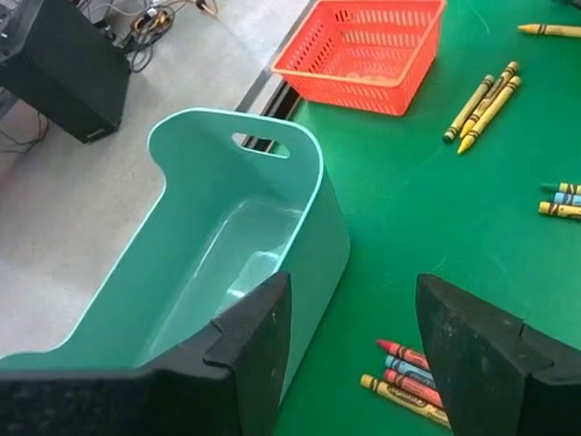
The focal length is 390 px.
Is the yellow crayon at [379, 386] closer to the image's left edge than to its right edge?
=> no
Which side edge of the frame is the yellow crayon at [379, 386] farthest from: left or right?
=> left
